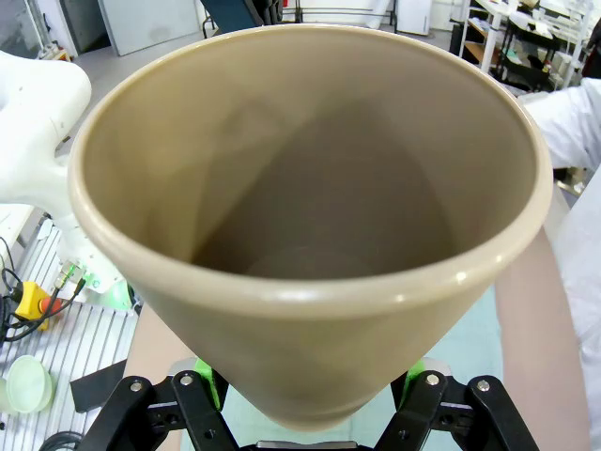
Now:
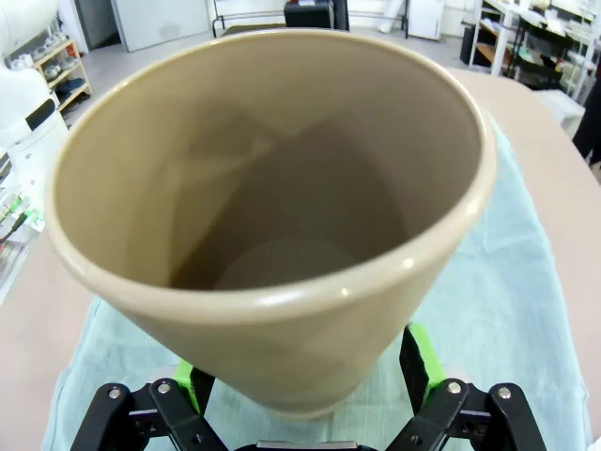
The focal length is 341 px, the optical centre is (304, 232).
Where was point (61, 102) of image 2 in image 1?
hidden
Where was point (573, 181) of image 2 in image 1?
[532, 261]
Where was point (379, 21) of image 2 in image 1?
[368, 17]
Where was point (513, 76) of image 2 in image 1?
[501, 75]
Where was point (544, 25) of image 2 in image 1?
[532, 27]
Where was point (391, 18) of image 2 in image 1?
[380, 14]
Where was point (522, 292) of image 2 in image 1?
[479, 358]
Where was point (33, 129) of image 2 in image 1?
hidden
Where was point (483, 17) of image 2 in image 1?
[471, 15]
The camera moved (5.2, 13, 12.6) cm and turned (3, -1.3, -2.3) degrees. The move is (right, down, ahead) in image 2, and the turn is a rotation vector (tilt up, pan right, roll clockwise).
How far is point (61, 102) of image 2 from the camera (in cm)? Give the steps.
Match in image 1: hidden, so can't triangulate
Estimated depth ≈ 224.0 cm
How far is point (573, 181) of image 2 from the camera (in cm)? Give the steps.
Match in image 1: (532, 261)
Lens distortion: too large to triangulate
Estimated depth ≈ 27.6 cm
